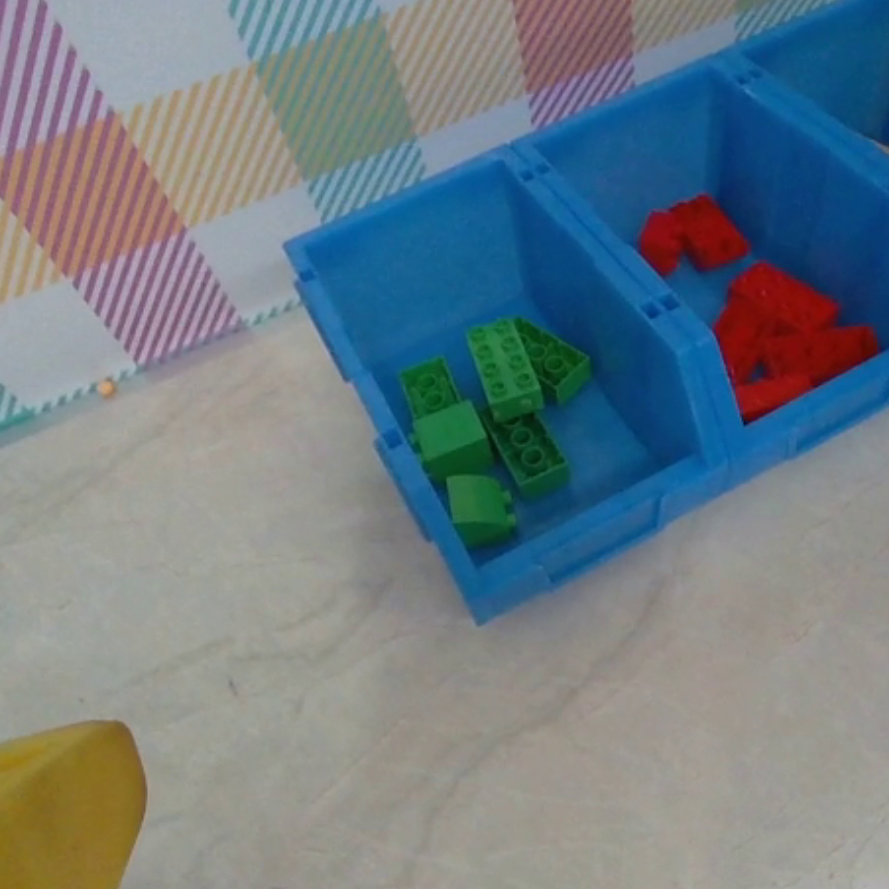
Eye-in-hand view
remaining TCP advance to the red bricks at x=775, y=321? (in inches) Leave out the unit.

16.1

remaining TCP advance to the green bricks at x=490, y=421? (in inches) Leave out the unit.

14.7

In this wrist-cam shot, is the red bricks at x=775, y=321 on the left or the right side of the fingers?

right

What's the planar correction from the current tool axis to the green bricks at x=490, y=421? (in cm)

left 1.8; down 11.0

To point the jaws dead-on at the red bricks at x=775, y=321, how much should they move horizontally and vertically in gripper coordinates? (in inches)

right 6.3; down 2.2

